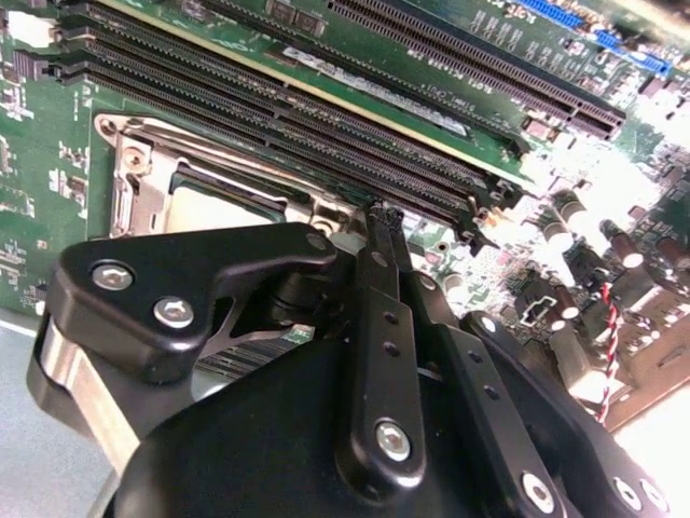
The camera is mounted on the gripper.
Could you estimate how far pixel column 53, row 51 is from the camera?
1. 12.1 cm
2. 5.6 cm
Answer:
1. 12.1 cm
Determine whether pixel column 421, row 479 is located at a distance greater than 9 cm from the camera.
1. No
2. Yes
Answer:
1. No
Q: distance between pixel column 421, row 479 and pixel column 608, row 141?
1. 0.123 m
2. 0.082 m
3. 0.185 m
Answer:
1. 0.123 m
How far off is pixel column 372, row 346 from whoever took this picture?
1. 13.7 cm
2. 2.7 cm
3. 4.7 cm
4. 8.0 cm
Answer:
4. 8.0 cm
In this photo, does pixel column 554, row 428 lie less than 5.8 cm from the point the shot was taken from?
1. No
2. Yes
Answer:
1. No
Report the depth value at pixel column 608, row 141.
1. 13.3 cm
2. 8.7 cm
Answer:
1. 13.3 cm
